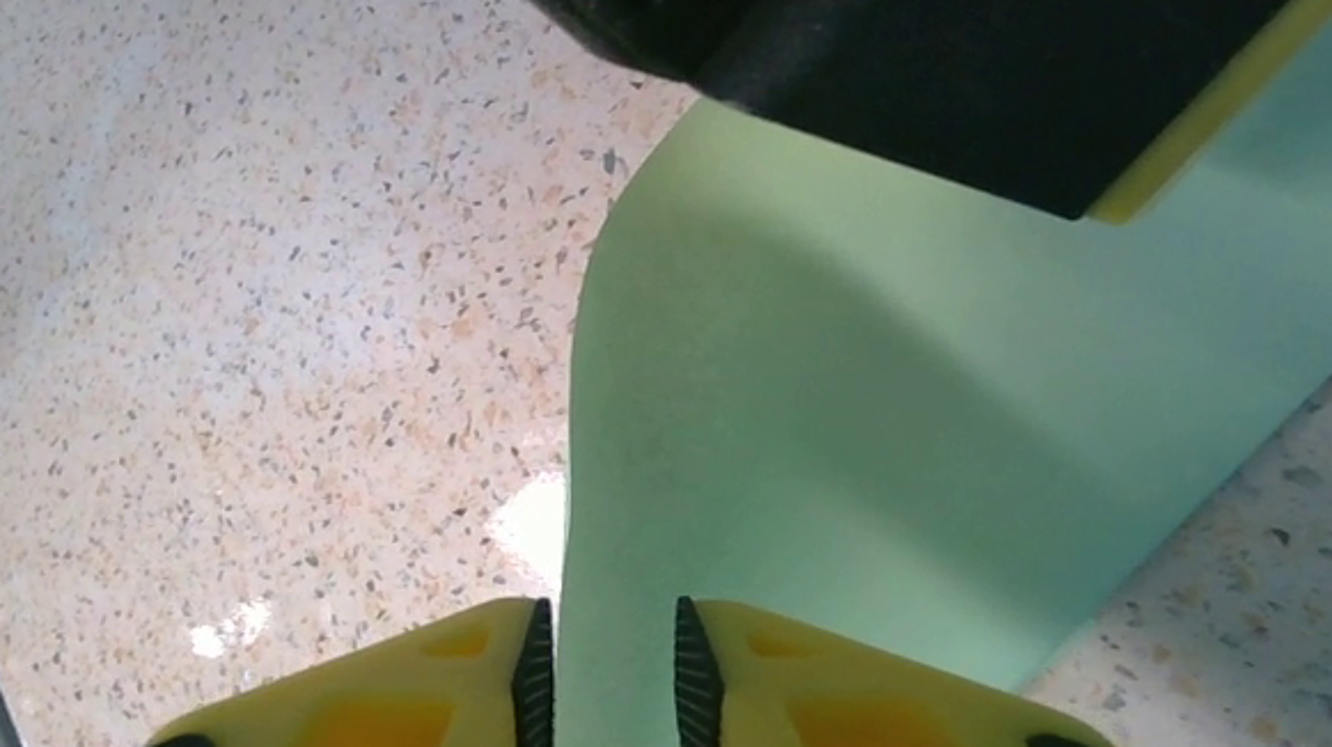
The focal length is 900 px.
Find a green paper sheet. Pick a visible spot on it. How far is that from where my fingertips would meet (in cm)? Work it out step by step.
Where the fingertips would meet: pixel (615, 642), depth: about 9.3 cm
Green paper sheet: pixel (897, 409), depth: about 14.4 cm
Forward = object depth - fingertip depth = 14.4 - 9.3 = 5.1 cm
Right of the fingertips: about 4.6 cm
Down from the fingertips: about -1.9 cm
Straight-line distance = sqrt(forward^2 + right^2 + down^2) = sqrt(5.1^2 + 4.6^2 + (-1.9)^2) = 7.1 cm
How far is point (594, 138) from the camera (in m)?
0.184
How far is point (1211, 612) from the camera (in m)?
0.119
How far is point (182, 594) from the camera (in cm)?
24.2
